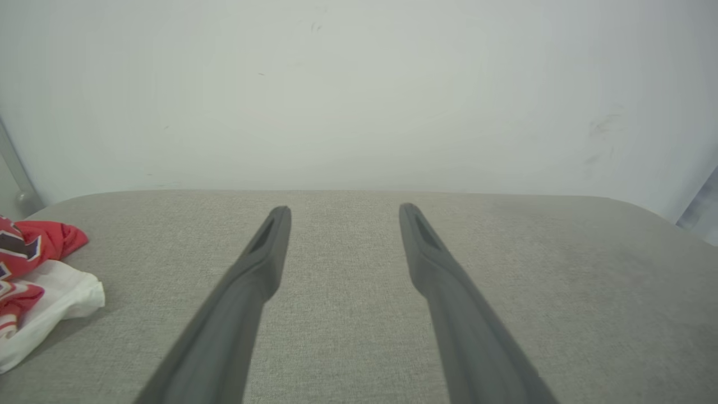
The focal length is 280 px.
### Depth of the point at (186, 21) from the viewer?
About 19.6 in.

### Depth of the point at (443, 110) from the viewer?
About 24.5 in.

### Depth of the point at (512, 85) from the viewer?
About 24.1 in.

### Depth of the point at (270, 165) from the viewer?
About 25.2 in.

### Depth of the point at (319, 179) from the viewer?
About 26.4 in.

